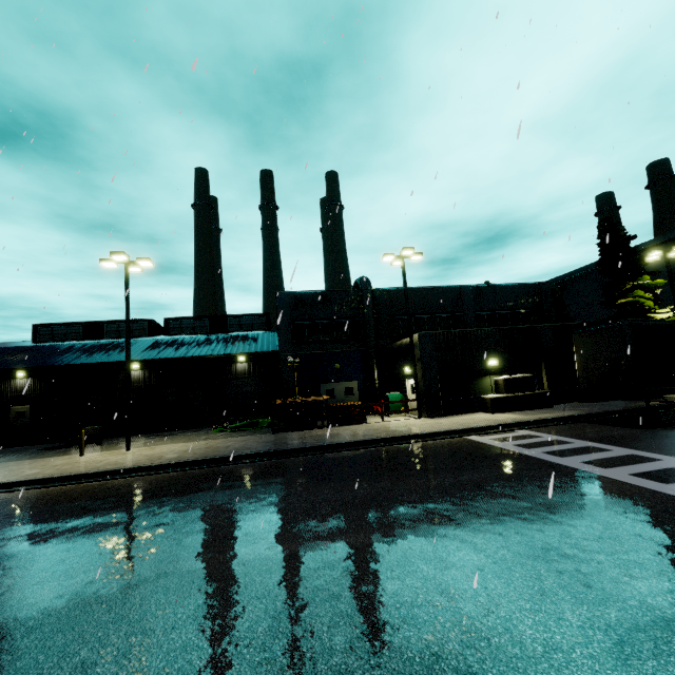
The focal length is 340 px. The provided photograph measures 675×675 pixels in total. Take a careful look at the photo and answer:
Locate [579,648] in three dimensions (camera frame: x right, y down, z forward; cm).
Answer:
(241, 310, 336)

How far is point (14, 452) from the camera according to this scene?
68.3ft

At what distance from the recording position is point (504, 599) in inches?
164

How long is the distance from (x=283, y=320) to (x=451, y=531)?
22153mm

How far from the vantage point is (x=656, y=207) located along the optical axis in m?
44.9

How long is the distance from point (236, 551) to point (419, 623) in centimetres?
349

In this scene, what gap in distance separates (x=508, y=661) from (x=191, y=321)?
37.1m

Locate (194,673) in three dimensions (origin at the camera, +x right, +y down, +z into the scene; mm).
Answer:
(-1461, 3435, 3451)

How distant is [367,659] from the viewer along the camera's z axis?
344cm

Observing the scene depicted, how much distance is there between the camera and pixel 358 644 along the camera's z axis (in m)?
3.64

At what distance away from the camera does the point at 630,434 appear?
12438 mm

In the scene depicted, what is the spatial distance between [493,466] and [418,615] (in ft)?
22.3

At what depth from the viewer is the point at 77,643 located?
402cm

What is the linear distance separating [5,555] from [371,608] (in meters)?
7.40

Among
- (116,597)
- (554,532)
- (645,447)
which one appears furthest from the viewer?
(645,447)

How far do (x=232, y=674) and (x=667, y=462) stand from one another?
11119 mm

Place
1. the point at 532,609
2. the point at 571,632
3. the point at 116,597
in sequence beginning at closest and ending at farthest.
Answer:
the point at 571,632
the point at 532,609
the point at 116,597

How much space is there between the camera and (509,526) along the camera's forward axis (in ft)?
19.8

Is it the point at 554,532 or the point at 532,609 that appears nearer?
the point at 532,609

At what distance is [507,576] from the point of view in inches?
181

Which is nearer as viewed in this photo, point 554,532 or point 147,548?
point 554,532

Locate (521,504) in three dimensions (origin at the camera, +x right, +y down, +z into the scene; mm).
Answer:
(3789, 3442, 6949)
